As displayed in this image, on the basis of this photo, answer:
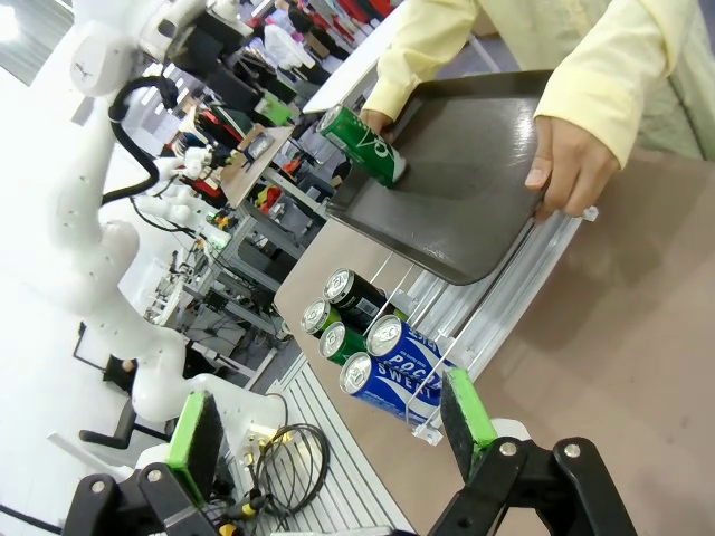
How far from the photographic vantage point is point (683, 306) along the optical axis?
0.330 m

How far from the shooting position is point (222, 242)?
2.425 m

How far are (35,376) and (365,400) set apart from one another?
338.4 cm

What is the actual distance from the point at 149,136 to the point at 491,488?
5694 mm

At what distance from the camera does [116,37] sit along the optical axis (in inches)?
14.49

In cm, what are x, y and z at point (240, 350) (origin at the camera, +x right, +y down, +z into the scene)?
(-101.2, 63.0, 336.8)

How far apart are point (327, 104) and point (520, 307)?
1768mm

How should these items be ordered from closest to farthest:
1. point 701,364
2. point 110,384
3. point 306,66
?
point 701,364 < point 110,384 < point 306,66

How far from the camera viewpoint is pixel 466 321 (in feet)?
1.820

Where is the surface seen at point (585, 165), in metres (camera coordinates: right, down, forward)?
(0.198, -0.097, 0.306)

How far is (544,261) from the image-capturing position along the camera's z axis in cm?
50.3

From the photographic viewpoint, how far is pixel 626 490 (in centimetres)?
28.6

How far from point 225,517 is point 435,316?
797 mm

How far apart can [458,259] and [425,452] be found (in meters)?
0.257

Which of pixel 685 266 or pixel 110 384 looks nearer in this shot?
pixel 685 266

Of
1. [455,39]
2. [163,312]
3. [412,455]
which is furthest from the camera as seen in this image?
[163,312]

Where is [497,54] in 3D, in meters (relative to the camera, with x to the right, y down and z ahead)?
(1.122, -1.793, 2.795)

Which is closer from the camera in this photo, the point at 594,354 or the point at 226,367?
the point at 594,354

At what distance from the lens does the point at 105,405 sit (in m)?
2.877

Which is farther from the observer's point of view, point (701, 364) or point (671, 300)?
point (671, 300)

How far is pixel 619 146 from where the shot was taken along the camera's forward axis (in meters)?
0.288

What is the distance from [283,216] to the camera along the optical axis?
13.990 ft

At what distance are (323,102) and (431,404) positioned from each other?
1957mm
